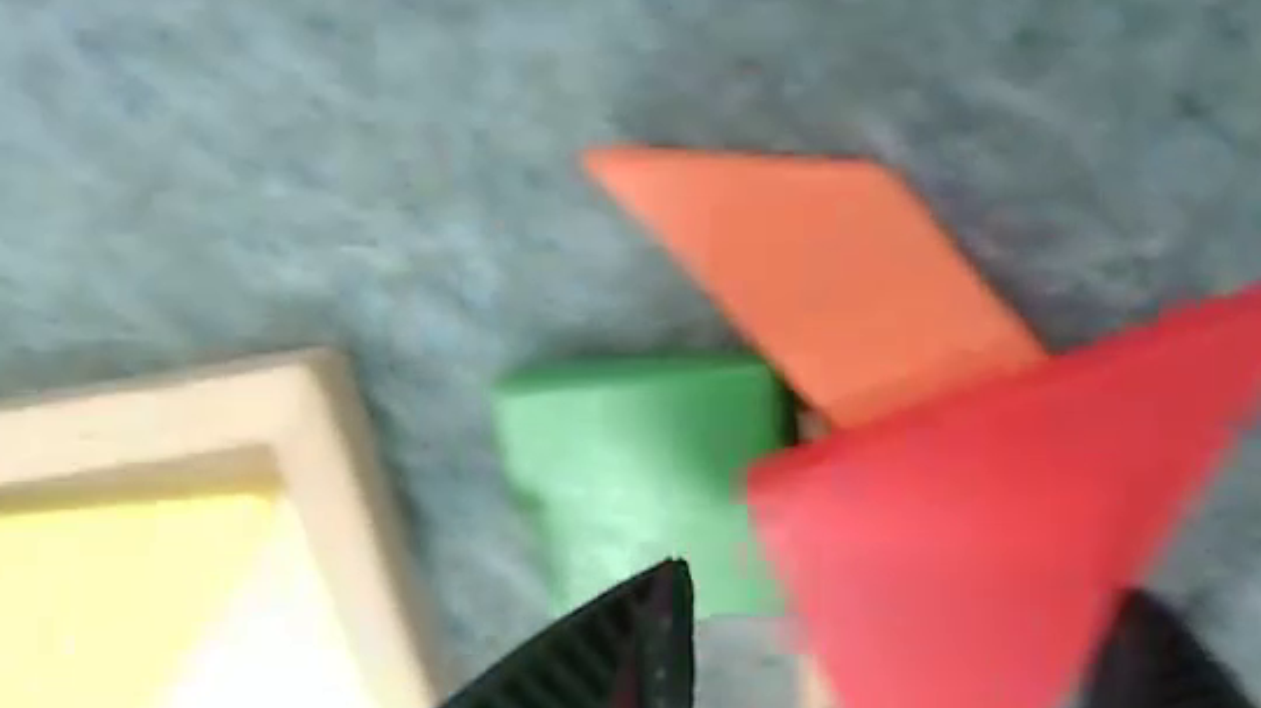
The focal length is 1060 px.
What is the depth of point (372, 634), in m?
0.146
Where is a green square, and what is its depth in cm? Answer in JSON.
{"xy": [619, 468], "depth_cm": 13.5}
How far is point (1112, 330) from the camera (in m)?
0.131
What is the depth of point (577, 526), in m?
0.139
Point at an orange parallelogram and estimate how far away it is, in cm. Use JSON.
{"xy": [806, 267], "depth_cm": 12.4}
